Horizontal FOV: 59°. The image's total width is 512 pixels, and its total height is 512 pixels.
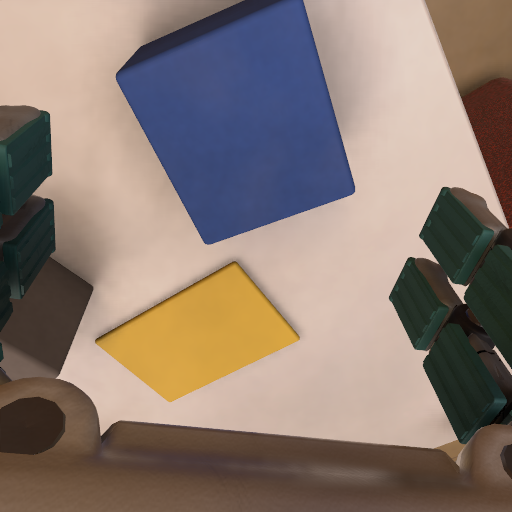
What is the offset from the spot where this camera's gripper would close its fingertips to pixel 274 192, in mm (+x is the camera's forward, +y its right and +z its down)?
(63, 13, -17)

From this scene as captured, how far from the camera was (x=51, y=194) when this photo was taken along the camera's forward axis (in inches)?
10.70

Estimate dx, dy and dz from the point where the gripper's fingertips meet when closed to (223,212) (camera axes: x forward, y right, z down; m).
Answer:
(0.068, -0.012, -0.008)

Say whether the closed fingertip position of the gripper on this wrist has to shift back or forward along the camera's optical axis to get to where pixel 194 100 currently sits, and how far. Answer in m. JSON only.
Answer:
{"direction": "forward", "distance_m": 0.037}

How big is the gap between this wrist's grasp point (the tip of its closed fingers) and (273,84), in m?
0.068

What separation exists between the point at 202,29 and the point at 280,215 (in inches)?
3.47

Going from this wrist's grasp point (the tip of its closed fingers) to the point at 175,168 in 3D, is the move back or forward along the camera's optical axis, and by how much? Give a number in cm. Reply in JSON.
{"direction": "forward", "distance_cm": 5.4}

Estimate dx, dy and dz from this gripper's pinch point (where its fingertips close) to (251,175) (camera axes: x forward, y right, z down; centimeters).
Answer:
(5.8, 0.2, -2.4)

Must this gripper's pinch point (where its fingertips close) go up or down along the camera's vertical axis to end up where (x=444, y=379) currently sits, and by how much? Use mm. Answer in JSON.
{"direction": "down", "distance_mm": 49}

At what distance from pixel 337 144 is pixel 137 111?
0.087 m

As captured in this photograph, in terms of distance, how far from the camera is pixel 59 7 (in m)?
0.216

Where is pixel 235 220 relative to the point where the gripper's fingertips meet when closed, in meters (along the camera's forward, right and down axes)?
(0.071, -0.006, -0.005)

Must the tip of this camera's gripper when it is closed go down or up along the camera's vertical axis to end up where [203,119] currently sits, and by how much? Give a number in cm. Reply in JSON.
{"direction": "up", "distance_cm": 4.5}

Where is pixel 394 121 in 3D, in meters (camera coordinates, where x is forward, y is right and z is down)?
(0.256, 0.079, -0.077)

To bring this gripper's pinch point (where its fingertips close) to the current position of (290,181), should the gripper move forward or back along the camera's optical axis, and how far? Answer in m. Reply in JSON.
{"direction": "forward", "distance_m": 0.060}

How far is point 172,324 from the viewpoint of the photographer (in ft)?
1.082

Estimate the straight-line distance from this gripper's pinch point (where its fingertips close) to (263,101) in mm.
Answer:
65

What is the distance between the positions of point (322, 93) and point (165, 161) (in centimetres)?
7.4

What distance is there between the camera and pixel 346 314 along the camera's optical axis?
13.34 inches

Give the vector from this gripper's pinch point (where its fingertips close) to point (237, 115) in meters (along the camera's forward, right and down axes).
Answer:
(0.042, -0.004, -0.047)
